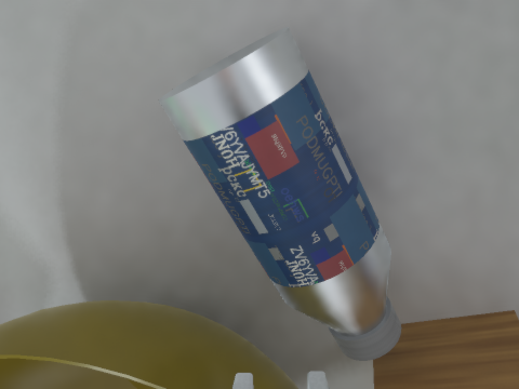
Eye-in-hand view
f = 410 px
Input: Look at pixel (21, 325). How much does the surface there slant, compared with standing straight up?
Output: 16°
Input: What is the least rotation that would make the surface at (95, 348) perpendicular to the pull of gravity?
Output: 85°
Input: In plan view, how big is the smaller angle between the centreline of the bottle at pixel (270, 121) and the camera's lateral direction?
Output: 61°
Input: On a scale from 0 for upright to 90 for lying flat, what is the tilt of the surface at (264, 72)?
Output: 47°
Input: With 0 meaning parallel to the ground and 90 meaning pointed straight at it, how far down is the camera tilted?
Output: 58°
